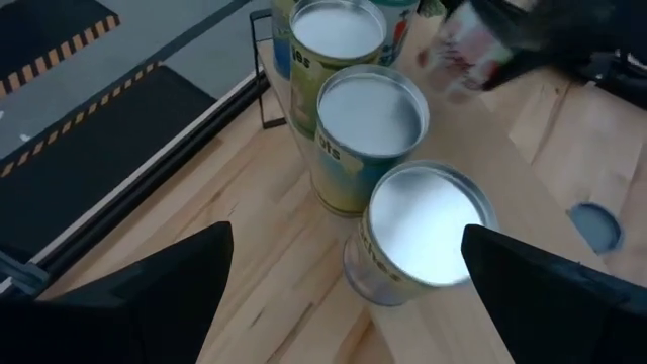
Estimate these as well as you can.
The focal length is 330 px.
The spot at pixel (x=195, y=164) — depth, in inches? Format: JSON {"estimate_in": 17.0}
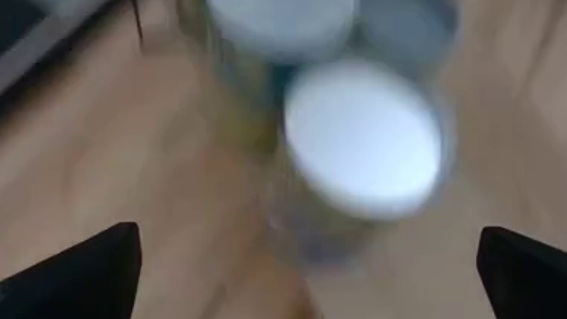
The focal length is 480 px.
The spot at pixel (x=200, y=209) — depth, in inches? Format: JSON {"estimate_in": 16.1}
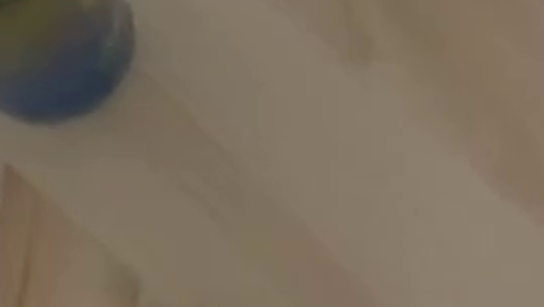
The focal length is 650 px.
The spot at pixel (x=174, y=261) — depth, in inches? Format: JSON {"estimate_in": 9.6}
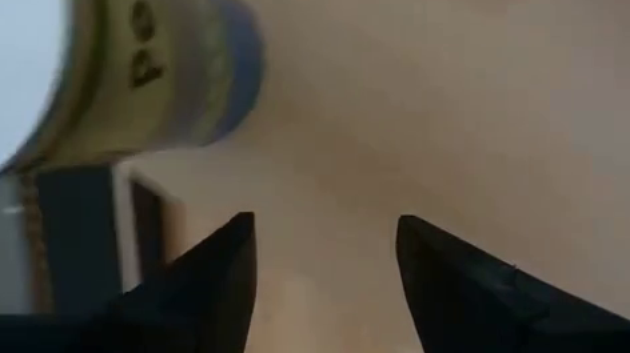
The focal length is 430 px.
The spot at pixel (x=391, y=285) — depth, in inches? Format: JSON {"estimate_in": 6.5}
